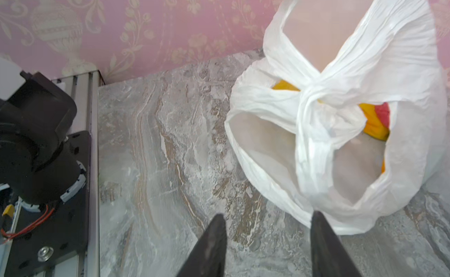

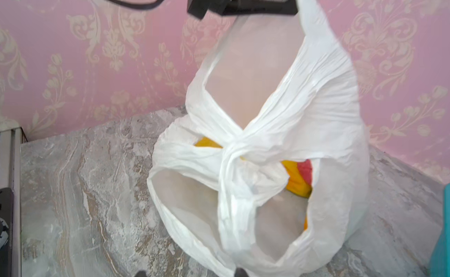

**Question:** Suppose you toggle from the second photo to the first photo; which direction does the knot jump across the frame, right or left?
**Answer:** right

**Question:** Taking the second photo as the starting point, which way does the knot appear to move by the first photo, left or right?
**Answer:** right

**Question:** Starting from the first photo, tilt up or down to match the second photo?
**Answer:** up

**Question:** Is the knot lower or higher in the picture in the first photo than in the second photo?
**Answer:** higher

